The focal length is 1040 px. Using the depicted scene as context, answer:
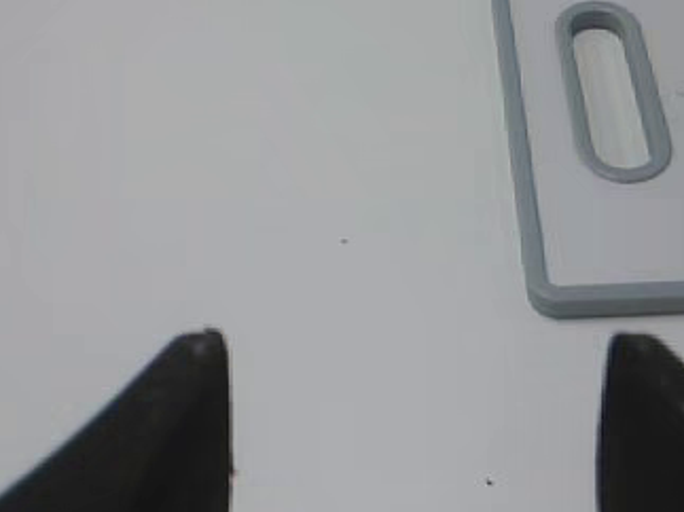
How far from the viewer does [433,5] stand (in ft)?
1.68

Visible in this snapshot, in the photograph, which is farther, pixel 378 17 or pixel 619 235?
pixel 378 17

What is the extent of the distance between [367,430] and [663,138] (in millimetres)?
179

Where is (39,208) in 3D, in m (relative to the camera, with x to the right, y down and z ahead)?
(-0.131, -0.021, 0.462)

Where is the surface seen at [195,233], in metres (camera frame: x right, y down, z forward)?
(-0.062, -0.010, 0.445)

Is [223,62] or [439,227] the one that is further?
[223,62]

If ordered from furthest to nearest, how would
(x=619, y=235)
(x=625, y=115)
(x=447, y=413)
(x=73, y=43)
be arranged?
(x=73, y=43)
(x=625, y=115)
(x=619, y=235)
(x=447, y=413)

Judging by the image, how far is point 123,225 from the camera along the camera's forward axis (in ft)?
1.48

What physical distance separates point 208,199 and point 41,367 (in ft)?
0.31

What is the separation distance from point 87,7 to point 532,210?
26.3cm

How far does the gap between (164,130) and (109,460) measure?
15.81 inches

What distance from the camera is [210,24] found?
52.0cm

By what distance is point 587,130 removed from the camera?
0.45m

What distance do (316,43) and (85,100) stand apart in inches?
4.47

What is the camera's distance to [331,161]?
459mm

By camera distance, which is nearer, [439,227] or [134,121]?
[439,227]

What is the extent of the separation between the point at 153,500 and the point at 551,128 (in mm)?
381

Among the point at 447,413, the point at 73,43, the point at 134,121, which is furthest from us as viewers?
the point at 73,43

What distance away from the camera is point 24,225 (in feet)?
1.50

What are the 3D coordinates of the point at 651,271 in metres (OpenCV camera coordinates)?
(0.120, 0.006, 0.402)

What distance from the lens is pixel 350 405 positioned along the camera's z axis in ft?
1.28

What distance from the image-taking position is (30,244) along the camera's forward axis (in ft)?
1.48

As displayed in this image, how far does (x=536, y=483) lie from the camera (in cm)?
36.6
